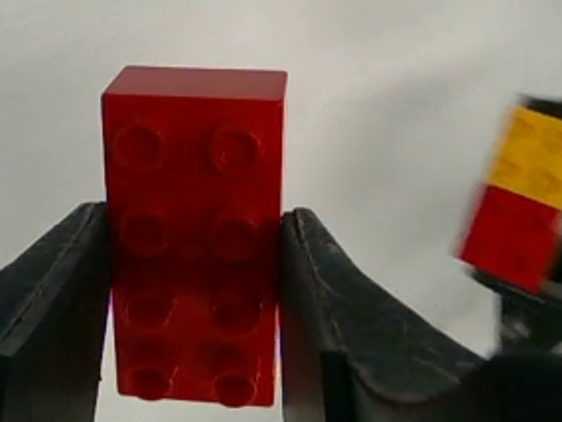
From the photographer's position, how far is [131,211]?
136 mm

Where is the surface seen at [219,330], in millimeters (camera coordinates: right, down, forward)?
(-11, 22, 144)

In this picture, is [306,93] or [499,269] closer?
[499,269]

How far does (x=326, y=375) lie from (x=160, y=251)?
0.065 m

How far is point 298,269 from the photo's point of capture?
113mm

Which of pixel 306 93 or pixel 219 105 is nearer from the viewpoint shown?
pixel 219 105

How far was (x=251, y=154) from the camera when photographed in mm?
133

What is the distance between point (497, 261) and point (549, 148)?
45 mm

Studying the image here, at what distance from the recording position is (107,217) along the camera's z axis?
0.136 meters

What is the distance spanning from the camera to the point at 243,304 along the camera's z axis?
0.470 ft

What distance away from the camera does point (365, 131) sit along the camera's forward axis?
1.517ft

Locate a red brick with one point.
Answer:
(194, 184)

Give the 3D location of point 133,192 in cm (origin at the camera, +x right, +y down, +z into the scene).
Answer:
(-2.6, -0.3, 13.6)

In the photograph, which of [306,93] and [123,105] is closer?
[123,105]

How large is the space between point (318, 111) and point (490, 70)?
158 millimetres

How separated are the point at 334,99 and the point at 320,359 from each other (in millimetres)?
361

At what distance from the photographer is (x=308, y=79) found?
16.41 inches

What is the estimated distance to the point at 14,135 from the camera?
316 millimetres
